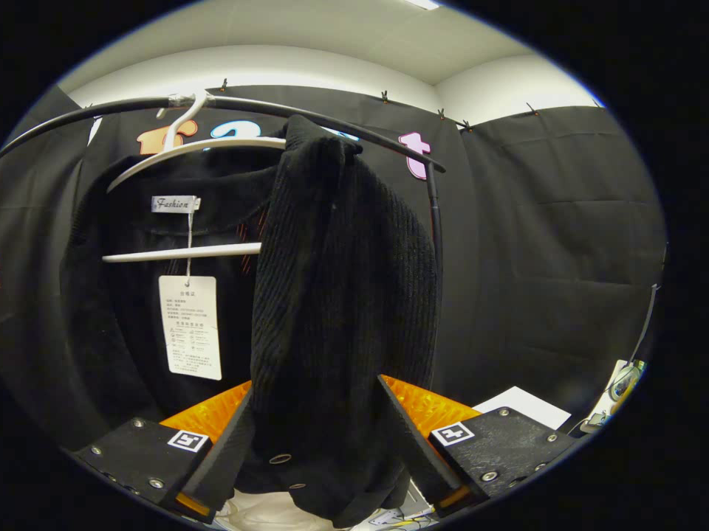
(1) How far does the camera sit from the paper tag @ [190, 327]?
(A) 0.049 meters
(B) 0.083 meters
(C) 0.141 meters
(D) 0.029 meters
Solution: (C)
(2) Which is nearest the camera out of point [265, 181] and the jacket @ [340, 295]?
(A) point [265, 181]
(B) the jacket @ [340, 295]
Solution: (B)
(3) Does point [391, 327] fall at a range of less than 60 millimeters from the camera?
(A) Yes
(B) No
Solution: (B)
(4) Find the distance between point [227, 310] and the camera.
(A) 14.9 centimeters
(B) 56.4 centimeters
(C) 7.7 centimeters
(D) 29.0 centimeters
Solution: (A)
